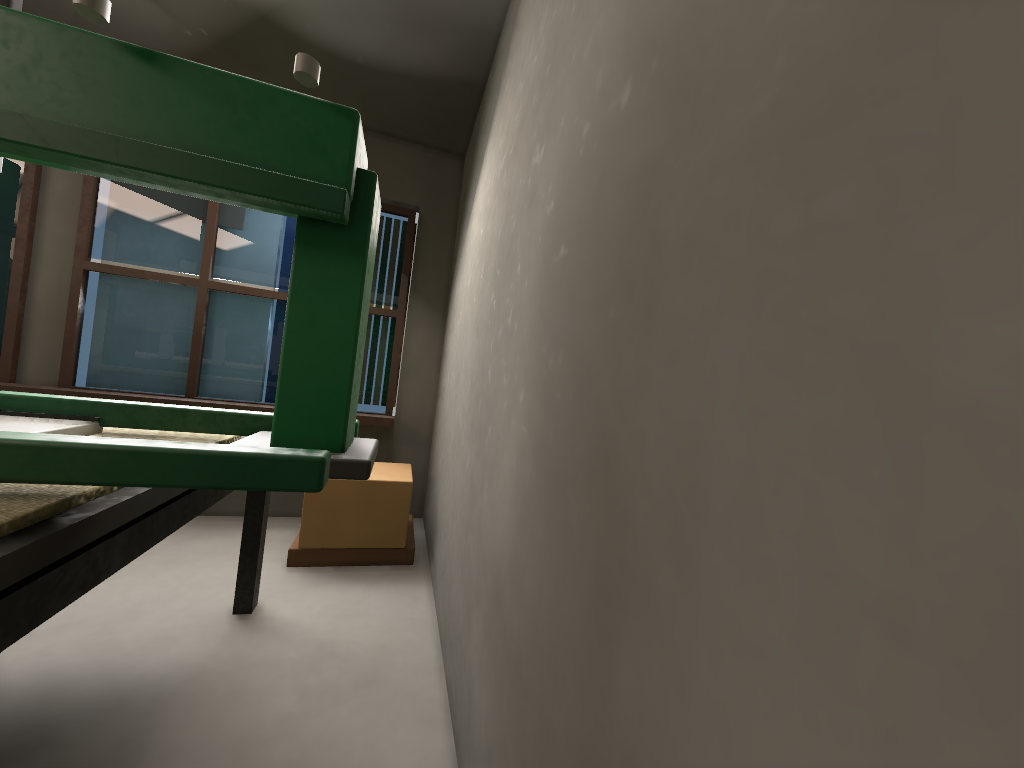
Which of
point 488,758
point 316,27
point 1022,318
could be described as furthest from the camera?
point 316,27

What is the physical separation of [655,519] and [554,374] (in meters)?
0.360

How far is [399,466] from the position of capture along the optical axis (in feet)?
8.113

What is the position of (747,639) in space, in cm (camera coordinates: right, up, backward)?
(17.9, -19.4, -29.1)

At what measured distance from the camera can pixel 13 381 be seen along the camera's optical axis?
2.243 metres

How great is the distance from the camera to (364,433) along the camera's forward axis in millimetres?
2774

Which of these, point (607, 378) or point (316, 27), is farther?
point (316, 27)

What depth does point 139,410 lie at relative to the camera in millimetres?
1061

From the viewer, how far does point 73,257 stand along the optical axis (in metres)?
2.314

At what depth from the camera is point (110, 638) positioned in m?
1.391

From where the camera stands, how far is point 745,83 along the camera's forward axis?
35.4cm

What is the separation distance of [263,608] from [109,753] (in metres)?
0.652

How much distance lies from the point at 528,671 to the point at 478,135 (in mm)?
2565

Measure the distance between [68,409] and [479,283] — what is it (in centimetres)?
131.3

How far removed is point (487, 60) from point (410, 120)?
78.5 cm

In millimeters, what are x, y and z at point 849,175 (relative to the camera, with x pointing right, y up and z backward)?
(227, 141, -258)

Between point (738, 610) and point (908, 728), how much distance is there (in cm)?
10.5

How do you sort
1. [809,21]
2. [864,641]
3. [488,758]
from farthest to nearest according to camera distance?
[488,758], [809,21], [864,641]

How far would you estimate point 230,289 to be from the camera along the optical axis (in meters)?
2.506

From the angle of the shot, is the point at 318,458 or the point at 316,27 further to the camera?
the point at 316,27

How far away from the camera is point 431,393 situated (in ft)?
9.572

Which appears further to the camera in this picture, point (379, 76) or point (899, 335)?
point (379, 76)

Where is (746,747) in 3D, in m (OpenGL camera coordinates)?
(0.172, -0.267, -0.282)
